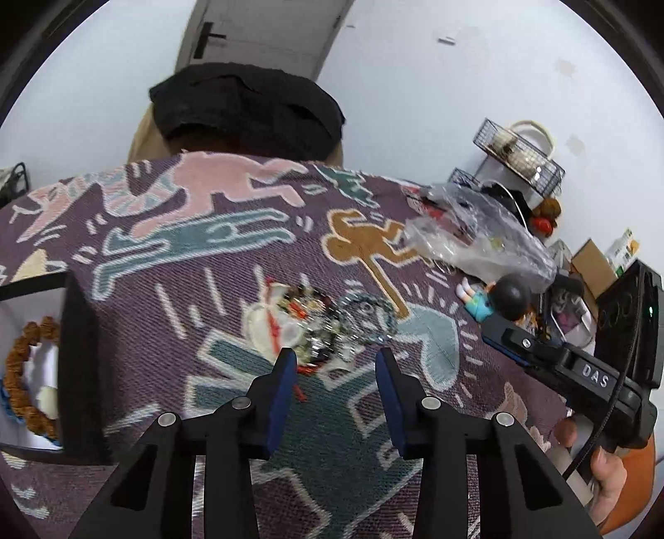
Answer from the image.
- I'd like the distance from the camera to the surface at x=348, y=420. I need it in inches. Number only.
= 6.8
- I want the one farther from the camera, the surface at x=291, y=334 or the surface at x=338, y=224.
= surface at x=338, y=224
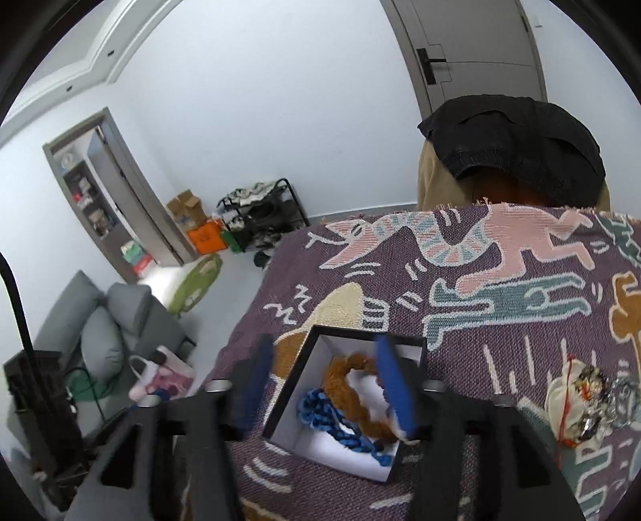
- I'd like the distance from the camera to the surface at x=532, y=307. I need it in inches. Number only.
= 7.8
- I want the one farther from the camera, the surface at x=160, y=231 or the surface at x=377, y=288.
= surface at x=160, y=231
